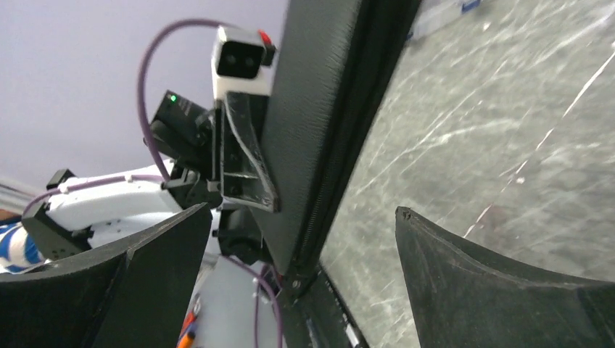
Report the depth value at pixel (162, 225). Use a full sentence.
From the viewpoint of this photo, pixel (162, 225) is 0.114 meters away.

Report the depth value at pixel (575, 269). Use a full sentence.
From the viewpoint of this photo, pixel (575, 269) is 0.257 meters away.

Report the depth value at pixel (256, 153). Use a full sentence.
From the viewpoint of this photo, pixel (256, 153) is 0.268 meters away.

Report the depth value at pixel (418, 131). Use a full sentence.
From the viewpoint of this photo, pixel (418, 131) is 0.470 meters away.

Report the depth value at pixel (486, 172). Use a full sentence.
From the viewpoint of this photo, pixel (486, 172) is 0.356 meters away.

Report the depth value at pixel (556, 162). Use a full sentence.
From the viewpoint of this photo, pixel (556, 162) is 0.302 meters away.

